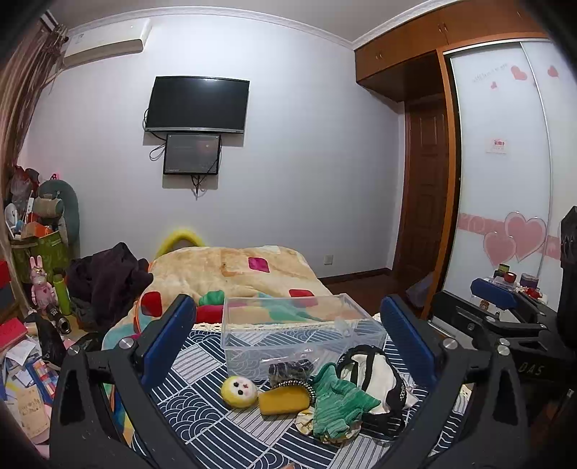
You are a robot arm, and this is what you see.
- distance from camera to the bed cover located at (202, 408)?
[A] 5.0 inches [B] 8.3 inches
- B
- Please give distance of pixel (123, 295) from the fleecy tan blanket located at (231, 271).
[A] 29.5 inches [B] 16.7 inches
- B
- Say which is more distant from the camera: pixel (175, 252) or pixel (123, 295).
[A] pixel (123, 295) [B] pixel (175, 252)
- B
- Is pixel (273, 249) nearer the camera than the fleecy tan blanket located at (231, 271) is?
[A] No [B] Yes
- A
- In terms of distance from the camera, does pixel (401, 261) exceed pixel (333, 391)?
[A] No [B] Yes
- B
